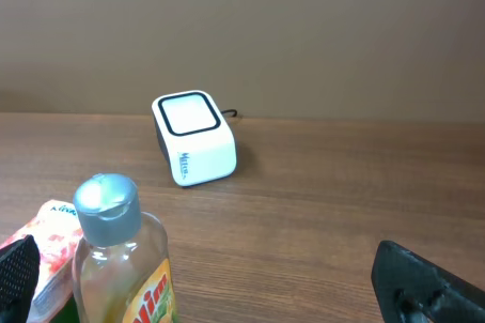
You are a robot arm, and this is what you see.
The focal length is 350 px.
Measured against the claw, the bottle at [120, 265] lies left.
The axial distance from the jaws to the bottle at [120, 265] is 0.058 meters.
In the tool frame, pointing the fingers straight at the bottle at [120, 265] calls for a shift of 0.043 meters left and 0.063 meters down.
